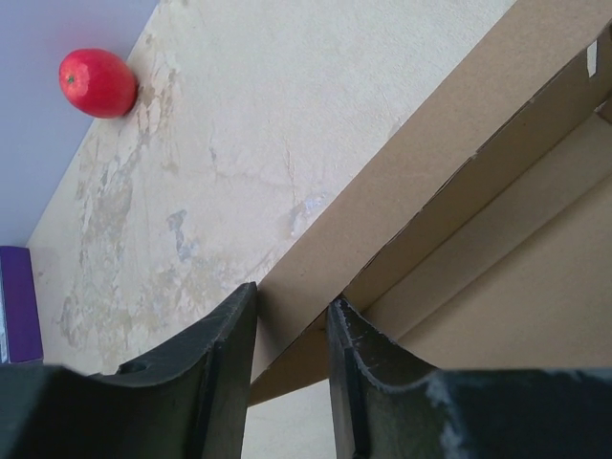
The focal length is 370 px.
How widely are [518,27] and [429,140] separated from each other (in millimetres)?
37

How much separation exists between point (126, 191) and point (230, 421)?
426 millimetres

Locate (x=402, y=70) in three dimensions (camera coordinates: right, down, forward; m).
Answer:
(0.064, -0.115, 0.263)

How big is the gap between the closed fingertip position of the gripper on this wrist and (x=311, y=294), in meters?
0.019

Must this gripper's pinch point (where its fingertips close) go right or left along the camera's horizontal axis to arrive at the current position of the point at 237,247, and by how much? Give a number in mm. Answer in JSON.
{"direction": "left", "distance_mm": 60}

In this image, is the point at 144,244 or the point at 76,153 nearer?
the point at 144,244

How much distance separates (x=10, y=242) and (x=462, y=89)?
2.364ft

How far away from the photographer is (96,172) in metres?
0.498

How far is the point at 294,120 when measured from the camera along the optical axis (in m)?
0.315

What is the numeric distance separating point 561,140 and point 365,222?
152mm

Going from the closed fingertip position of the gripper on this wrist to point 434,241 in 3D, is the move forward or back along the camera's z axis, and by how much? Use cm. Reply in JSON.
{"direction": "forward", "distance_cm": 6.9}

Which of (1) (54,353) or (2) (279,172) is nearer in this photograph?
(2) (279,172)

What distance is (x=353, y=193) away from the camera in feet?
0.413

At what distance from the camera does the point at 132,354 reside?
1.365ft

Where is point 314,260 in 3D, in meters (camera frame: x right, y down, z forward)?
(0.001, 0.010, 0.132)

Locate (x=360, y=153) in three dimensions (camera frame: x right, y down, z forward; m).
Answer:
(0.036, -0.059, 0.276)

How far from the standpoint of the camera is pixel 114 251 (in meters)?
0.455

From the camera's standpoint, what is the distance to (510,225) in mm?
215

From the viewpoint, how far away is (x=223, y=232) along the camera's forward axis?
350mm

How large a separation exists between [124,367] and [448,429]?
6.4 cm

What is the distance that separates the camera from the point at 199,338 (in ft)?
0.299

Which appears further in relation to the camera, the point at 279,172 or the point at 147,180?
the point at 147,180

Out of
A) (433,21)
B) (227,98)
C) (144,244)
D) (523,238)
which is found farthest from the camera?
(144,244)

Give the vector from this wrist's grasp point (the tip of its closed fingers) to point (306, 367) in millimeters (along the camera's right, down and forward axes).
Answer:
(5, 47, 48)

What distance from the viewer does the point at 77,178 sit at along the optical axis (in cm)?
52.6

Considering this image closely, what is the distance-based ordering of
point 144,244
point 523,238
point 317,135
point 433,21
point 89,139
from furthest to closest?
point 89,139 → point 144,244 → point 317,135 → point 433,21 → point 523,238

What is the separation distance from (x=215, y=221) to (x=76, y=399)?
33.0cm
